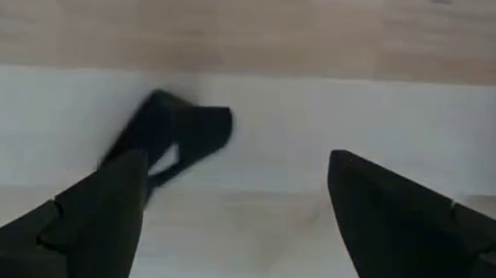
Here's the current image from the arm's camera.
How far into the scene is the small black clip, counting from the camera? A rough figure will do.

roughly 14 cm

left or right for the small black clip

left

